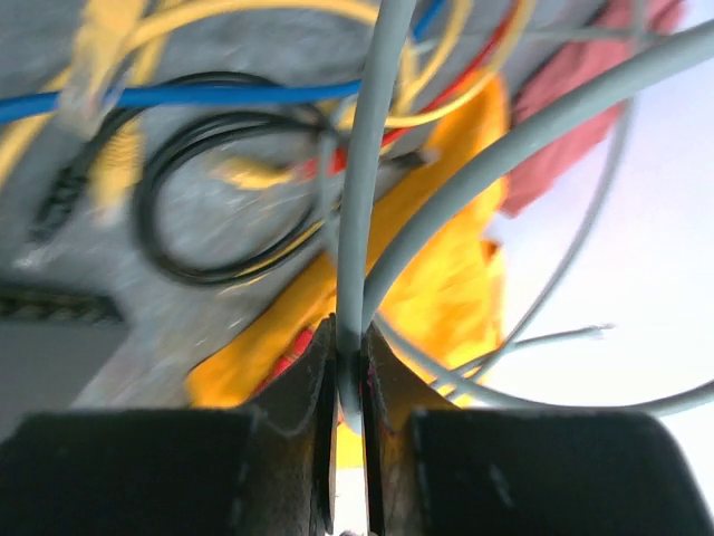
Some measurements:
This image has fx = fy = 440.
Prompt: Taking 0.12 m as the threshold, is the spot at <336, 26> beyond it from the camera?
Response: yes

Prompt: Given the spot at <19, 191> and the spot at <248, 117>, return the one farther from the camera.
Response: the spot at <248, 117>

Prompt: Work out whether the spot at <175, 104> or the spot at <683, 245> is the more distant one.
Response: the spot at <683, 245>

